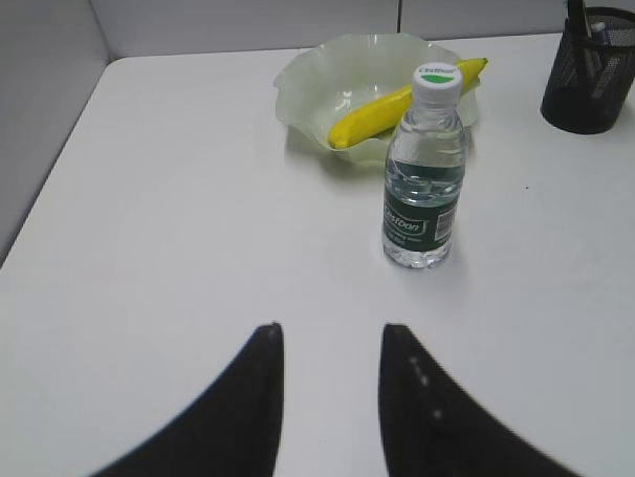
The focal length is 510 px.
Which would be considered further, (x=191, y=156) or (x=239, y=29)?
(x=239, y=29)

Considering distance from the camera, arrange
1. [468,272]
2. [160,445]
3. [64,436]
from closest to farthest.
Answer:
[160,445] < [64,436] < [468,272]

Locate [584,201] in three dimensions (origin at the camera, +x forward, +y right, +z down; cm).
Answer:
(47.9, 24.7, -3.4)

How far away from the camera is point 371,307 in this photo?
1.364ft

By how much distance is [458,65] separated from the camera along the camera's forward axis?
1.728 feet

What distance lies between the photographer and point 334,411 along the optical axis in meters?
0.362

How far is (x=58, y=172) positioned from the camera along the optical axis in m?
0.551

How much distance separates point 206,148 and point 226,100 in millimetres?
94

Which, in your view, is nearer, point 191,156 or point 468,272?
point 468,272

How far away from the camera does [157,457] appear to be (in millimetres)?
69

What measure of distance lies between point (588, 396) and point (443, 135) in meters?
0.204

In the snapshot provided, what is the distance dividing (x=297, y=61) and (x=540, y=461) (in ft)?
1.835

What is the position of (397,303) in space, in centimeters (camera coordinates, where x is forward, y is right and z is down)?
(41.6, 6.5, 5.2)

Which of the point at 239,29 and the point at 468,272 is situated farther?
the point at 239,29

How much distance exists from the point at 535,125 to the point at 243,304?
371 millimetres

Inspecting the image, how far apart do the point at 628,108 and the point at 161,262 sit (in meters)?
0.520

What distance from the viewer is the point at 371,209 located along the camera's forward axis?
488 mm

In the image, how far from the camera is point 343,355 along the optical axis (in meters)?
0.389

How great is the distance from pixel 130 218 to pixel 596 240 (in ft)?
1.393

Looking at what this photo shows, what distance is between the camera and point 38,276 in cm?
45.7

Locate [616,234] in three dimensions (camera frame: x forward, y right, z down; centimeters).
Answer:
(45.1, 26.0, -0.4)

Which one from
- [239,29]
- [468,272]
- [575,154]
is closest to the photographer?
[468,272]

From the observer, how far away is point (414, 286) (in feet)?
1.400
